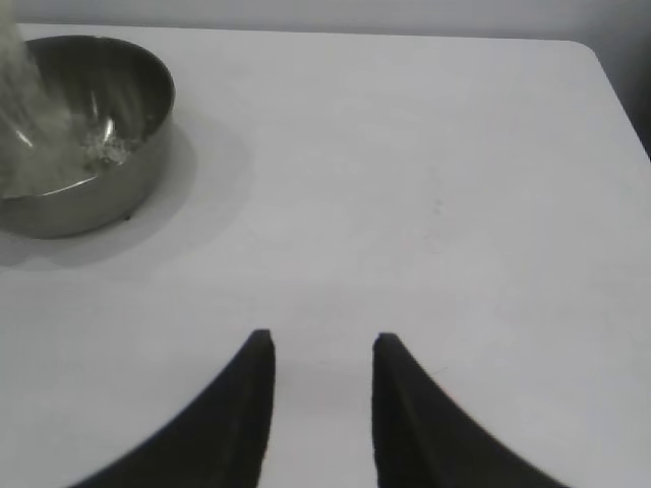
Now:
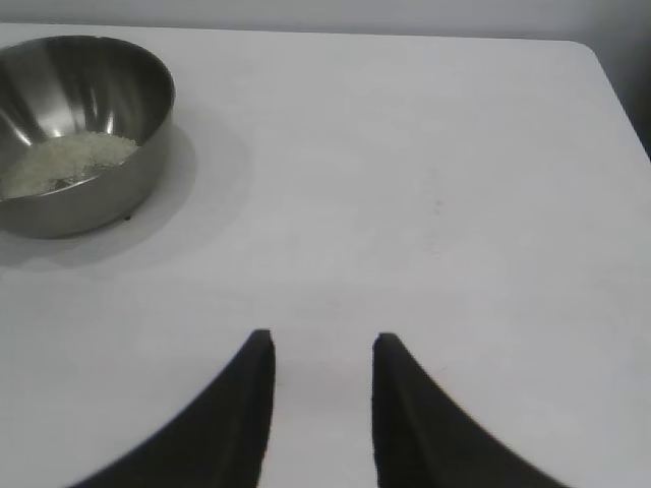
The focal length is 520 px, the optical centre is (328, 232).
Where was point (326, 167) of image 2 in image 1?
[326, 167]
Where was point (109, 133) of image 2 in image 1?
[109, 134]
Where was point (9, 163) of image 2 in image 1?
[10, 163]
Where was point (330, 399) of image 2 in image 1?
[329, 398]
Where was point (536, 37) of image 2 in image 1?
[536, 37]
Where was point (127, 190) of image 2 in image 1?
[127, 190]
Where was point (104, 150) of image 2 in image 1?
[104, 152]
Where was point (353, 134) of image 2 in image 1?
[353, 135]
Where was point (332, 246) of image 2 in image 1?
[331, 246]
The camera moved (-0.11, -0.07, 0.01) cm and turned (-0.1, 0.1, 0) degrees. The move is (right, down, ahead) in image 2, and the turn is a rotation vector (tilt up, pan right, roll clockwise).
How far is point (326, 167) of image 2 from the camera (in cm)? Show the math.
In image 1: (326, 167)
Lens distortion: small
Corrected for the turn = (326, 167) rotated by (0.1, -0.1, 0) degrees = (325, 166)
Parallax in x = 325 − 326 = -1 px, too small to triangulate
Estimated depth ≈ 48.3 cm
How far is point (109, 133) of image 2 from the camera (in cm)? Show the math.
In image 1: (109, 134)
Lens distortion: small
Corrected for the turn = (109, 134) rotated by (0.1, -0.1, 0) degrees = (108, 133)
Parallax in x = 108 − 109 = -1 px, too small to triangulate
Estimated depth ≈ 49.3 cm
